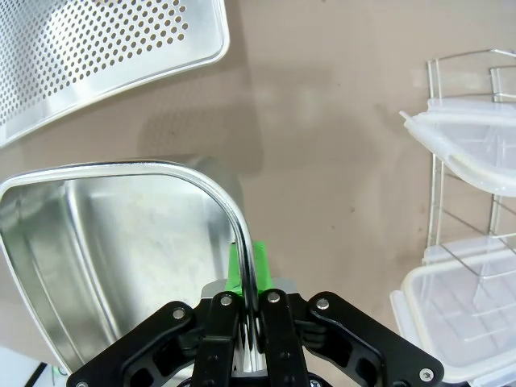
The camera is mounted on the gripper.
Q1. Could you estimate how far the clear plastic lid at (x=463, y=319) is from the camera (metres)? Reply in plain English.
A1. Estimated at 0.211 metres.

